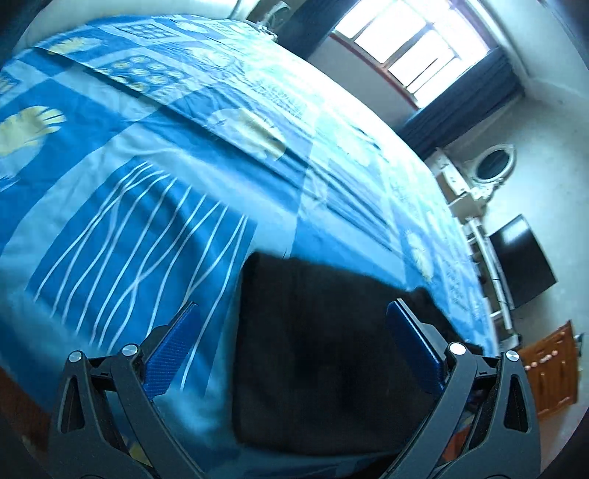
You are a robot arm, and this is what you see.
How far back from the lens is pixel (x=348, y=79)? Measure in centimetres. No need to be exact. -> Depth: 234 cm.
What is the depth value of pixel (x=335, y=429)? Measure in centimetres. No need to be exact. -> Its depth is about 12 cm.
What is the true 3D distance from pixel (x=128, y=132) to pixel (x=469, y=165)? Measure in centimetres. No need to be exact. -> My estimate is 357 cm.
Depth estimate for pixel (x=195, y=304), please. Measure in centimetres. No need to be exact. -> Close to 10 cm.
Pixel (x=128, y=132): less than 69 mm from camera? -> No
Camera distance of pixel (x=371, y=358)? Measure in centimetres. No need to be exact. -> That's 17 cm.
